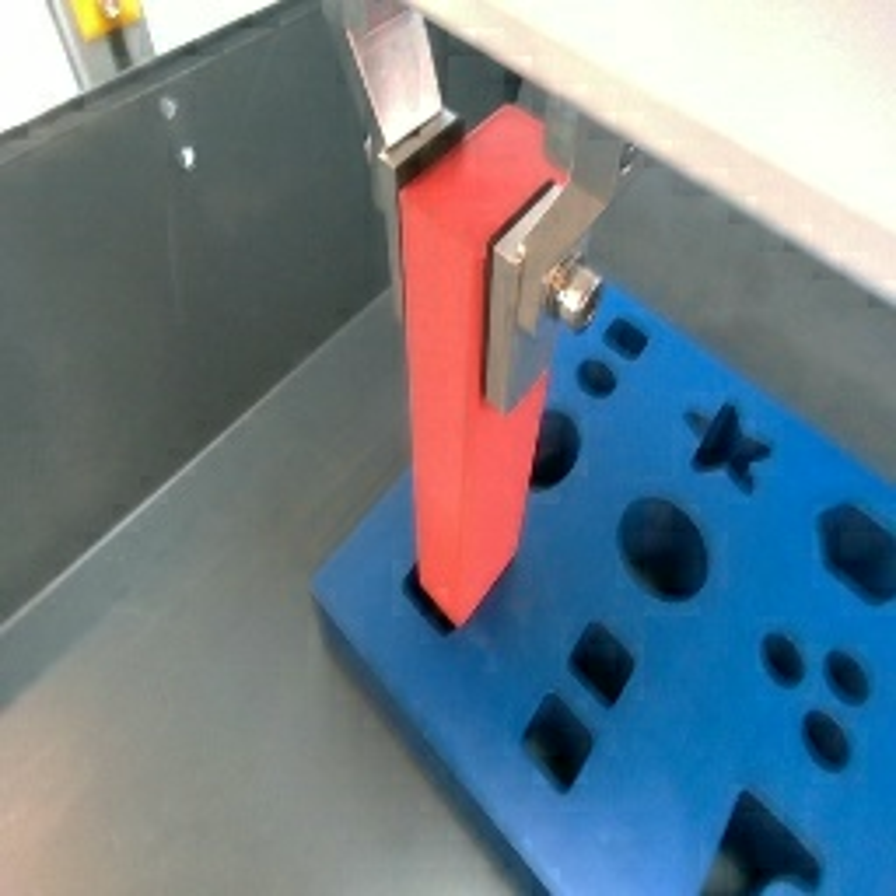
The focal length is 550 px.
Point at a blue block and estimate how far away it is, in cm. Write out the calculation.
Position in the image: (684, 670)
Edges: (491, 828), (876, 476)
Span in pixels = sqrt((876 - 491)**2 + (828 - 476)**2) = 522 px
True span ~ 23.9 cm
Distance = focal length * true span / span in pixels = 550 * 23.9 / 522 = 25.2 cm
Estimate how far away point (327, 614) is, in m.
0.24
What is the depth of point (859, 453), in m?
0.33
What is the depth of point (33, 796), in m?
0.24
